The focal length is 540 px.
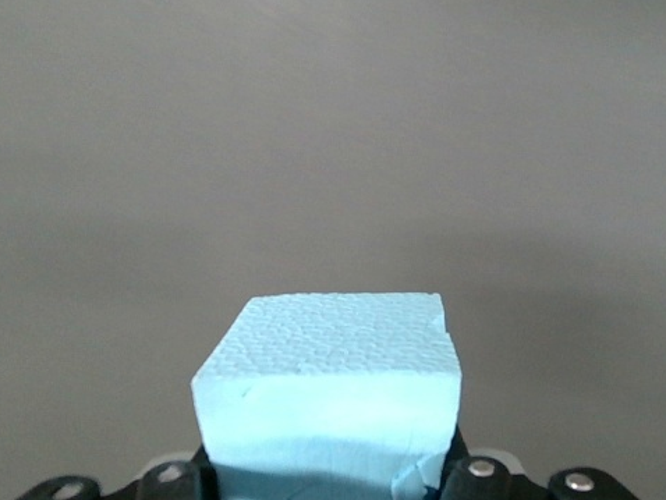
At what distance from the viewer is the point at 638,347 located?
434 mm

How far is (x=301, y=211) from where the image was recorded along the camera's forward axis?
44.9cm

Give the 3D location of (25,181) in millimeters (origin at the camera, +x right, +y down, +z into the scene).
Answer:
(-262, -59, 482)

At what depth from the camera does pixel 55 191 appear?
480mm

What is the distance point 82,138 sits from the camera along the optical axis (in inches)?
18.22

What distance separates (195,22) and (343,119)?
0.443ft

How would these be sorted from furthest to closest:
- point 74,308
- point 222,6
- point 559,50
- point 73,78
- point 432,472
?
point 74,308 → point 73,78 → point 222,6 → point 559,50 → point 432,472

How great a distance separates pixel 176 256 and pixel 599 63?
37.4cm

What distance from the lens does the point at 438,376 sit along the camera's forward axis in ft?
0.437

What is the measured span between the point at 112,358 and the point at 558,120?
1.447 ft

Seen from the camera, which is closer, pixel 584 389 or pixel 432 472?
pixel 432 472

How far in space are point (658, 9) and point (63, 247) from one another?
51.6 cm

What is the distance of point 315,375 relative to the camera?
14.1 centimetres

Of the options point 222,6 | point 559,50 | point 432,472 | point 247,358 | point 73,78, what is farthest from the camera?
point 73,78

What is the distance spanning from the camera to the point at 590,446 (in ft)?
1.525

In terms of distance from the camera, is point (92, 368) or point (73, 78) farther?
point (92, 368)

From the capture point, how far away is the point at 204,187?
457mm

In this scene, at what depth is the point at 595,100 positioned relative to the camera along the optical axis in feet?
1.273

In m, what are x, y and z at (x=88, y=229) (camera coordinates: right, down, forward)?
(-0.211, -0.018, 0.485)

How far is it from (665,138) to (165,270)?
16.59 inches

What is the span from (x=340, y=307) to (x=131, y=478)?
17.91 inches

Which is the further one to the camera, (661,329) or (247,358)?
(661,329)

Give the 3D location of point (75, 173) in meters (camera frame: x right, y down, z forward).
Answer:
(-0.216, -0.065, 0.472)
